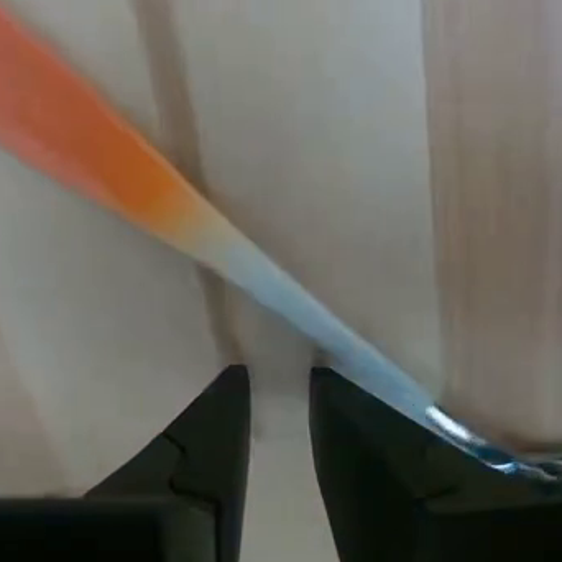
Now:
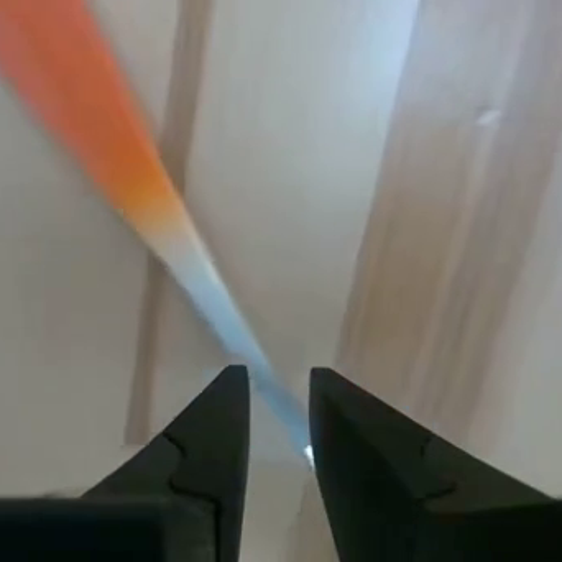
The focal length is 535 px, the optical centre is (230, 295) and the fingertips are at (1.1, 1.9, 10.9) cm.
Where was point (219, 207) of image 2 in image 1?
[255, 195]
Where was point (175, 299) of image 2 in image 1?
[238, 295]
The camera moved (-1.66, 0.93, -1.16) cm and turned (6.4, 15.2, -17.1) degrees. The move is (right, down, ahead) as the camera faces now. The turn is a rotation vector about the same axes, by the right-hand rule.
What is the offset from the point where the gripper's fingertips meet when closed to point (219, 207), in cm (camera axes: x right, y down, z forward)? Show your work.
In image 1: (255, 195)
Lens distortion: small
With the camera's turn undone = (255, 195) rotated by (-6.4, -15.2, 17.1) degrees = (134, 245)
Parallax in x = 134 - 219 = -85 px
Pixels from centre = 134 - 230 = -96 px
Depth = (focal length * move right - pixels from centre * move ahead) / parallax = (535 * (-1.66) - (-96) * (-1.16)) / (-85) = (-888.1 - 111.36) / (-85) = -999.46 / (-85) = 11.8 cm
Right of the camera = (x - centre x) * depth / focal length = (219 - 230) * 11.8 / 535 = -0.2 cm
Down from the camera = (y - centre y) * depth / focal length = (207 - 295) * 11.8 / 535 = -1.9 cm
Offset = (right, down, depth) - fingertips = (-0.2, -1.9, 11.8) - (1.1, 1.9, 10.9) = (-1.3, -3.8, 0.9) cm
Between the fingers? no
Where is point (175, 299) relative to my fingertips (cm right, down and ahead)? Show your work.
In image 1: (238, 295)
Lens distortion: small
With the camera's turn undone = (238, 295) rotated by (-6.4, -15.2, 17.1) degrees = (85, 336)
Parallax in x = 85 - 175 = -90 px
Pixels from centre = 85 - 230 = -145 px
Depth = (focal length * move right - pixels from centre * move ahead) / parallax = (535 * (-1.66) - (-145) * (-1.16)) / (-90) = (-888.1 - 168.2) / (-90) = -1056.3 / (-90) = 11.7 cm
Right of the camera = (x - centre x) * depth / focal length = (175 - 230) * 11.7 / 535 = -1.2 cm
Down from the camera = (y - centre y) * depth / focal length = (299 - 295) * 11.7 / 535 = 0.1 cm
Offset = (right, down, depth) - fingertips = (-1.2, 0.1, 11.7) - (1.1, 1.9, 10.9) = (-2.3, -1.8, 0.8) cm
Between the fingers? maybe
